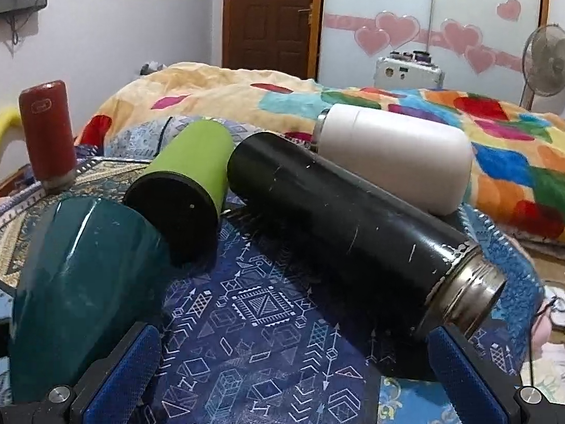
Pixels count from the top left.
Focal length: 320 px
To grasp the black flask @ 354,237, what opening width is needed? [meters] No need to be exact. 0.05m.
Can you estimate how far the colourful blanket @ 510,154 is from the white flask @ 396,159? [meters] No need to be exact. 0.57m.
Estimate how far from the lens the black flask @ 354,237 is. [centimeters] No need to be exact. 16cm.
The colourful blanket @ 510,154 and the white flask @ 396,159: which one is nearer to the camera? The white flask.
